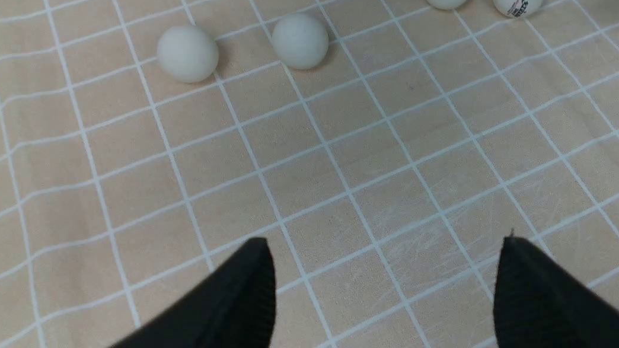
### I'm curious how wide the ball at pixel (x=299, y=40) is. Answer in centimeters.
4.0

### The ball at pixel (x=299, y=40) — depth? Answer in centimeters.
36.4

